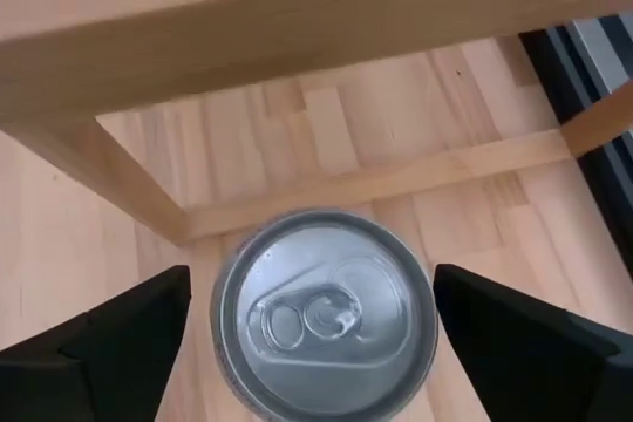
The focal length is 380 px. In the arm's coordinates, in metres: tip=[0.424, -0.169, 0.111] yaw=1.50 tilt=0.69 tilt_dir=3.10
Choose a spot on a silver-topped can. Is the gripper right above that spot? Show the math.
Silver-topped can: at (324, 317)
Spot straight below the gripper: (317, 276)
Gap right in the image ~ 0.001 m
Gap up in the image ~ -0.012 m
Image right, in the arm's axes = (cos(yaw), sin(yaw)) = (cos(1.50), sin(1.50)) = (0.071, 0.997)
Image up, in the arm's axes = (-sin(yaw), cos(yaw)) = (-0.997, 0.071)
Move = gap right * image right + gap up * image up = 0.001 * (0.071, 0.997) + (-0.012) * (-0.997, 0.071) = (0.012, 0.000) m
New position = tip + move = (0.424, -0.169) + (0.012, 0.000) = (0.436, -0.169) m
Distance to move = sqrt(0.012**2 + 0.000**2) = 0.012 m
Lined up (within 0.02 m)? 0.012 < 0.02, so yes
